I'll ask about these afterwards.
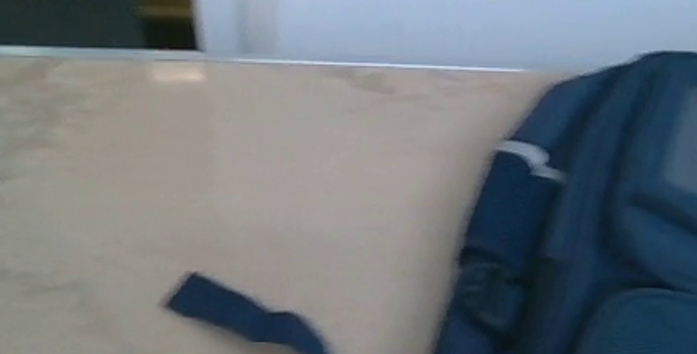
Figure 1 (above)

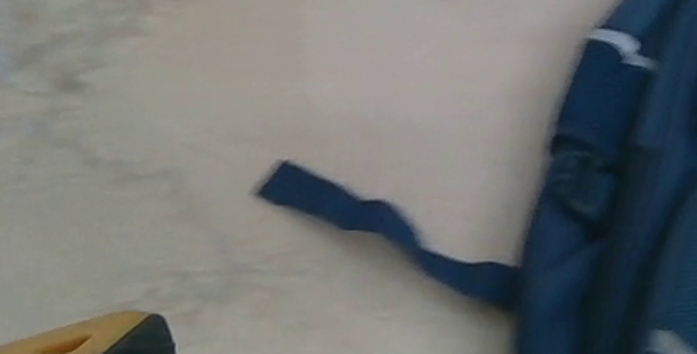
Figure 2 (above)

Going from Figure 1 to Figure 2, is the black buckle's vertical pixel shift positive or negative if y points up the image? positive
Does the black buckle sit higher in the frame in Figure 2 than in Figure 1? yes
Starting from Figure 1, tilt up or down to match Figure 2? down
